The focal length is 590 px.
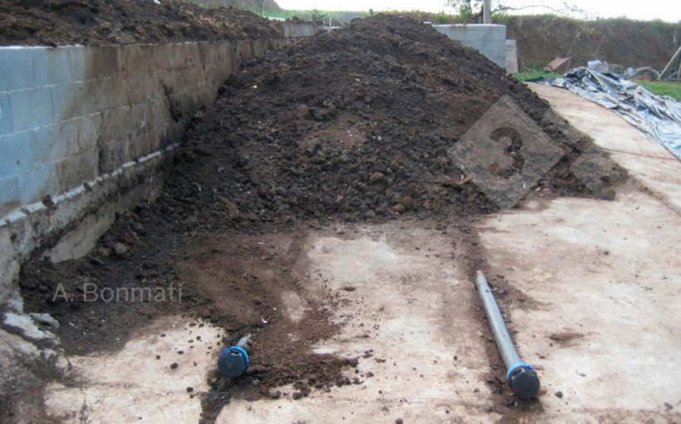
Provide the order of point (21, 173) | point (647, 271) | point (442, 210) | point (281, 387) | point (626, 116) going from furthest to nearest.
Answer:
point (626, 116) → point (442, 210) → point (647, 271) → point (21, 173) → point (281, 387)

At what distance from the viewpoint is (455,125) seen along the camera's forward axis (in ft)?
26.6

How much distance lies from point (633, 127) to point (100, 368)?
10.4 m

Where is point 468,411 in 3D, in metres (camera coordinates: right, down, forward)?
(0.70, 1.09, 3.23)

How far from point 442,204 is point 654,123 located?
6.83 metres

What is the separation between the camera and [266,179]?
654 cm

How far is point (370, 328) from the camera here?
4098 millimetres

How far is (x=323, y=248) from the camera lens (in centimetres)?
551

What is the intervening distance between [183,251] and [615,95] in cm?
1240

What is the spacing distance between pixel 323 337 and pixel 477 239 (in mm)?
2414

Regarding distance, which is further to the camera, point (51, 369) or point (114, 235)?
point (114, 235)

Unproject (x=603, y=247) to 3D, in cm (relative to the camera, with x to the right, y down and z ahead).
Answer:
(251, 34, 563)

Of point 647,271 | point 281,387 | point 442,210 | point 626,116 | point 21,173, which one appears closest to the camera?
point 281,387

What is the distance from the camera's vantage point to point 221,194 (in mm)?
6289

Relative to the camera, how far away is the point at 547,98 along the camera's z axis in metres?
13.8

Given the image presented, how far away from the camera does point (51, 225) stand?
173 inches

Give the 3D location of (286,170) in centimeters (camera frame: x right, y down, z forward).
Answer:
(-61, -47, 672)

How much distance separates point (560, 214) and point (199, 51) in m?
4.66

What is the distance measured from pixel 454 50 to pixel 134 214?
27.0 ft

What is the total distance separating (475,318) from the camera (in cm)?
425

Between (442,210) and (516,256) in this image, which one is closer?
(516,256)

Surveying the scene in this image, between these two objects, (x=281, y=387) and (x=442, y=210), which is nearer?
(x=281, y=387)

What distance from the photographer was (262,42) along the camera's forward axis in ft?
32.2
